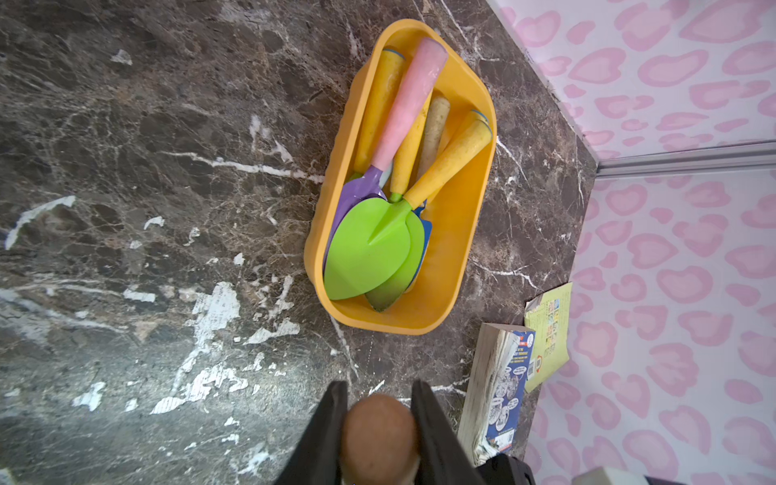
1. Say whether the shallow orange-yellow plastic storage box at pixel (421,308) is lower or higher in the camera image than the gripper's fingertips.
In the camera image, the shallow orange-yellow plastic storage box at pixel (421,308) appears higher than the gripper's fingertips.
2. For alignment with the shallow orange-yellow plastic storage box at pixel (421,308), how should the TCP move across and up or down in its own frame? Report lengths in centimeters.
The gripper should go 4.6 centimeters right and 10.6 centimeters down.
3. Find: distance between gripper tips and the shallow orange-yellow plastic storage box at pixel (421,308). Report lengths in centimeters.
That's about 20.5 centimeters.
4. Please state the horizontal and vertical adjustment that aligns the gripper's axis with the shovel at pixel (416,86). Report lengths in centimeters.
The sideways and vertical offset from the gripper's axis to the shovel at pixel (416,86) is 3.1 centimeters right and 9.4 centimeters up.
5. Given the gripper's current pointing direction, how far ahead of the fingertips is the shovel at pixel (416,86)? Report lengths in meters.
It's 0.187 meters.
